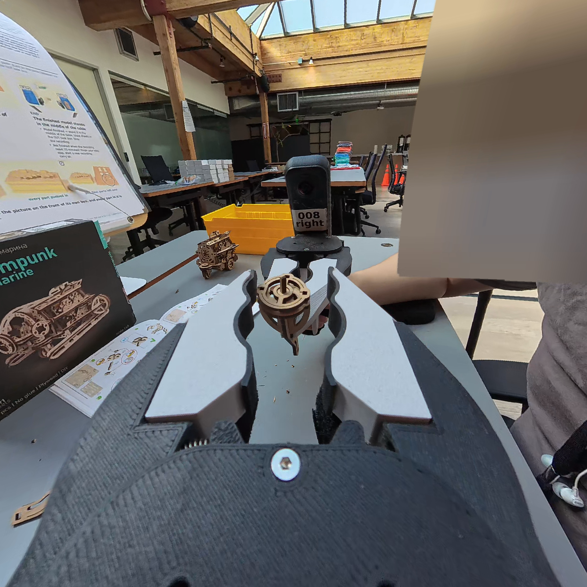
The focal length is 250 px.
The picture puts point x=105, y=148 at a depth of 18.4 inches.
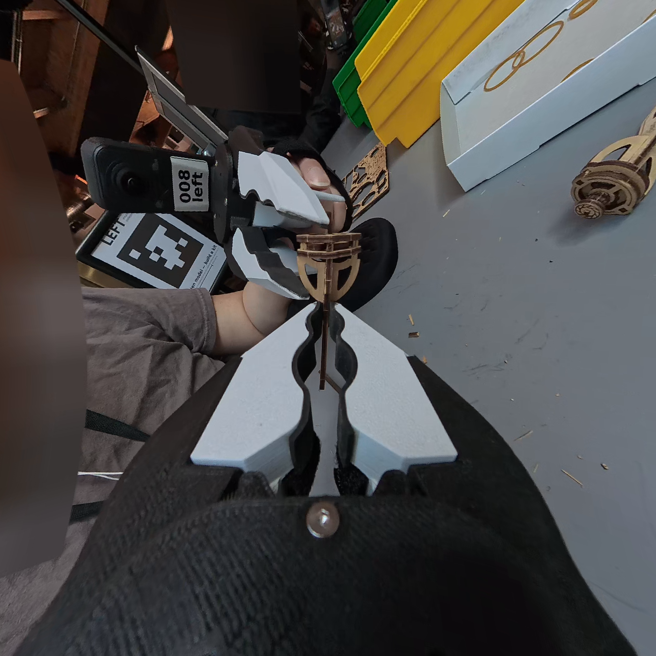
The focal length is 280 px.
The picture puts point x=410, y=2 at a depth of 16.0 inches.
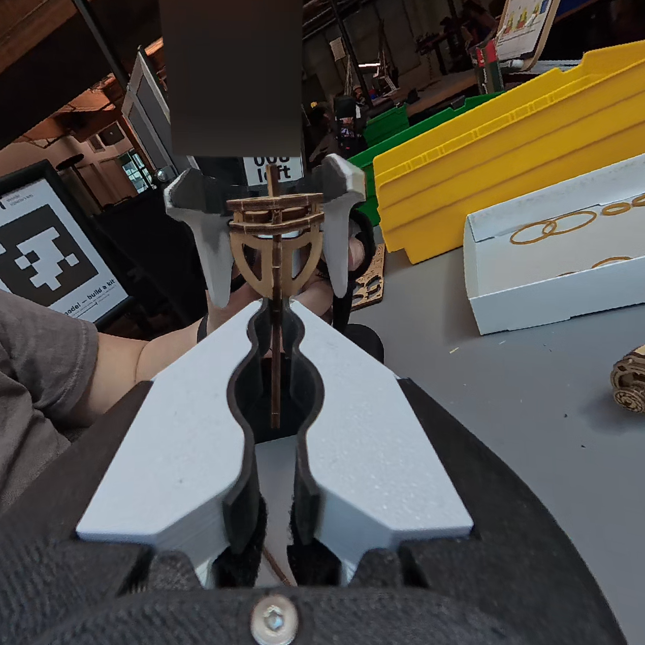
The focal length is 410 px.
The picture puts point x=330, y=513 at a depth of 2.7 inches.
